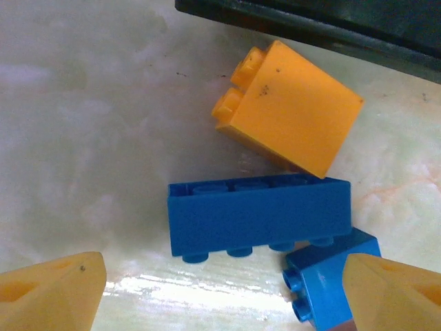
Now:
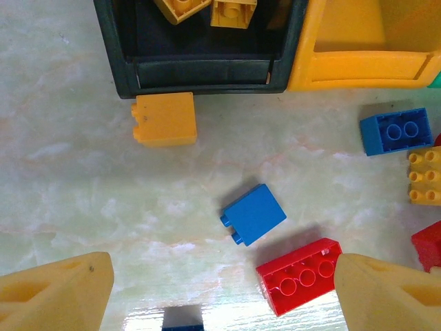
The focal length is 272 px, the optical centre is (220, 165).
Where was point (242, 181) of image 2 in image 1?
hidden
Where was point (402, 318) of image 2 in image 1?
on the gripper
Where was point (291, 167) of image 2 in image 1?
[406, 212]
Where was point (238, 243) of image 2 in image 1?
[302, 319]
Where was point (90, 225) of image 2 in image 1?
[58, 233]
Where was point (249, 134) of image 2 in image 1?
[362, 143]
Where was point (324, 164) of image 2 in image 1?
out of view
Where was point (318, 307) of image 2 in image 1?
out of view
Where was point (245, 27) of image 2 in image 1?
out of view
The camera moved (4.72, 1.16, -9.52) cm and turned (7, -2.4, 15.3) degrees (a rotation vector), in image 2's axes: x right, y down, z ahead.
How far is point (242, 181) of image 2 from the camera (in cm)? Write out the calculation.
In image 1: hidden, so can't triangulate
Depth ≈ 22.0 cm
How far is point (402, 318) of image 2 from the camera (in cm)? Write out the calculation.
In image 1: it moves with the camera, so can't triangulate
Depth ≈ 6.0 cm
